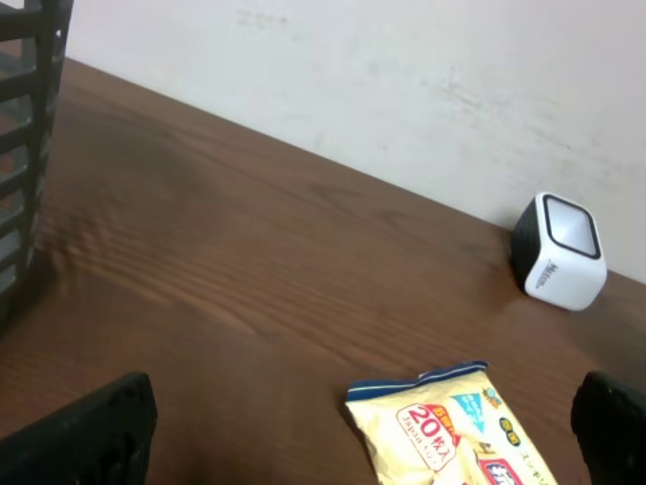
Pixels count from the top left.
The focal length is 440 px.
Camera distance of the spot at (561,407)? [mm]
355mm.
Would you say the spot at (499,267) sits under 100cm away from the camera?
Yes.
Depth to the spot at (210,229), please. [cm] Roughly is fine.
40cm.
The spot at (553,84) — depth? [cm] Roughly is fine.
52cm.
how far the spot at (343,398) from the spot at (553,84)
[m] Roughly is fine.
0.46m.
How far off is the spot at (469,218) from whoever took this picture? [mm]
600mm.
